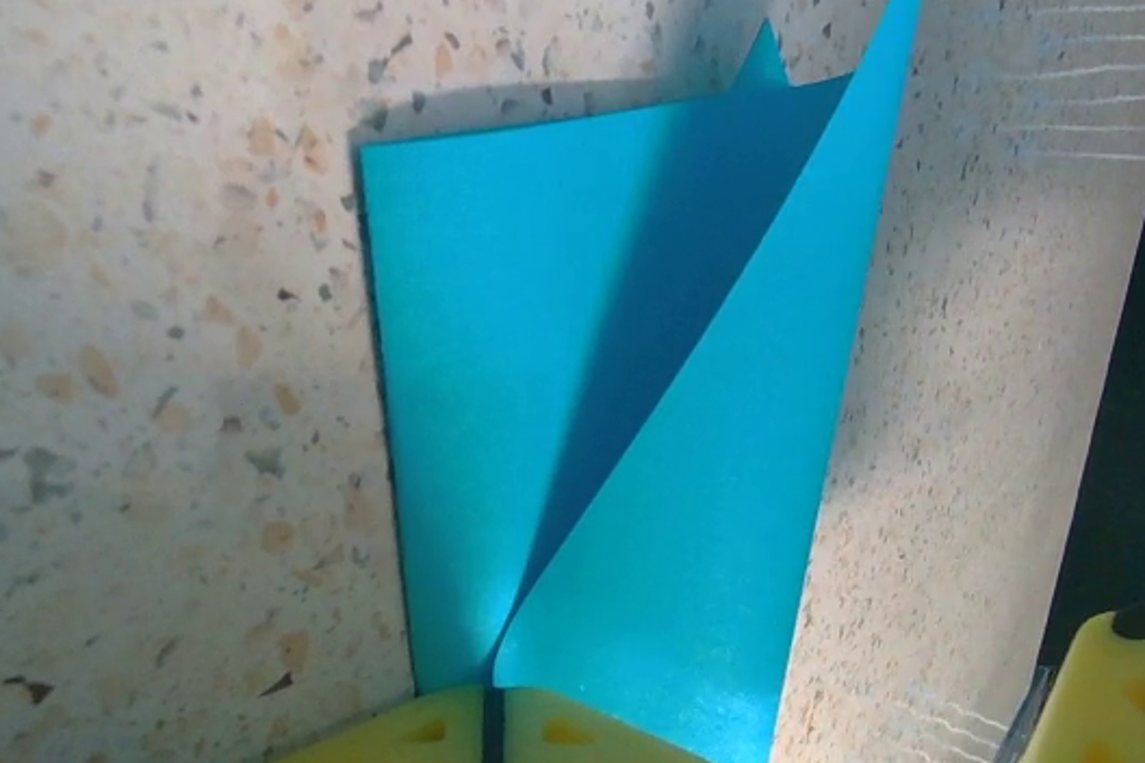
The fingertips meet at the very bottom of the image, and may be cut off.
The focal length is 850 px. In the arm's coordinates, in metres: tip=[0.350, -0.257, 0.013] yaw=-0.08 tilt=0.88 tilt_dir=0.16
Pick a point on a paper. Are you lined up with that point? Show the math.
Paper: at (616, 293)
Where the gripper would land, going straight down: (468, 716)
Gap right in the image ≈ 0.018 m
Gap up in the image ≈ 0.047 m
Image right, in the arm's axes = (cos(yaw), sin(yaw)) = (cos(-0.08), sin(-0.08)) = (0.997, -0.080)
Image up, in the arm's axes = (-sin(yaw), cos(yaw)) = (0.080, 0.997)
Move = gap right × image right + gap up × image up = 0.018 × (0.997, -0.080) + 0.047 × (0.080, 0.997) = (0.022, 0.045) m
Goal = tip + move = (0.350, -0.257) + (0.022, 0.045) = (0.372, -0.212) m
Length of the move = √(0.022² + 0.045²) = 0.050 m
Lined up (within 0.02 m)? 0.050 ≥ 0.02, so no
